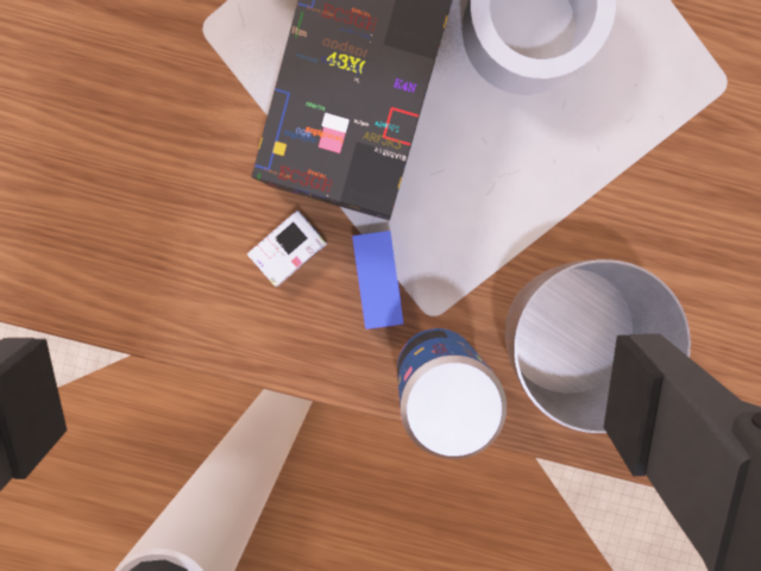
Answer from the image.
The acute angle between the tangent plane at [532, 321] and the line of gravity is 90°.
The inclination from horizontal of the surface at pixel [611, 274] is 81°.
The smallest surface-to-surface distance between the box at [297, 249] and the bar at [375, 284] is 2.2cm.
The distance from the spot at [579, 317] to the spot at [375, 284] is 16.7cm.
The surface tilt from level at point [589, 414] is 84°.
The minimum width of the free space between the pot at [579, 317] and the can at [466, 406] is 1.7cm.
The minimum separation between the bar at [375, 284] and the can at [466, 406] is 1.5cm.
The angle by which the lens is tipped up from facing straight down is 4°.
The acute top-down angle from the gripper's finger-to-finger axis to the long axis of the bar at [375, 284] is 82°.
